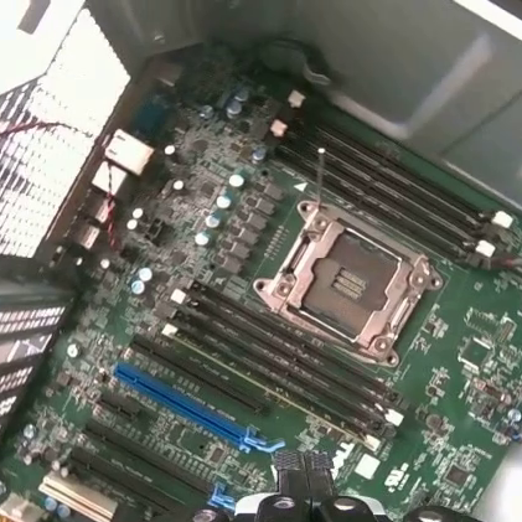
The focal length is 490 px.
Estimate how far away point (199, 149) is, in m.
0.302
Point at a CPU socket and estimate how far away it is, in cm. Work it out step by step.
Position in the image: (350, 285)
Edge pixels: (289, 251), (409, 317)
Span in pixels = sqrt((409 - 289)^2 + (317 - 251)^2) = 137 px
Real span ≈ 8.4 cm
Distance from the camera = focal length * real span / span in pixels = 490 * 8.4 / 137 = 30.0 cm
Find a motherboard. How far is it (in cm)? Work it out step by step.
Position in the image: (296, 290)
Edge pixels: (80, 260), (494, 471)
Span in pixels = sqrt((494 - 80)^2 + (471 - 260)^2) = 465 px
Real span ≈ 29.5 cm
Distance from the camera = focal length * real span / span in pixels = 490 * 29.5 / 465 = 31.1 cm
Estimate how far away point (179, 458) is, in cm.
30.9
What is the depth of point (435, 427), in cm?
31.0
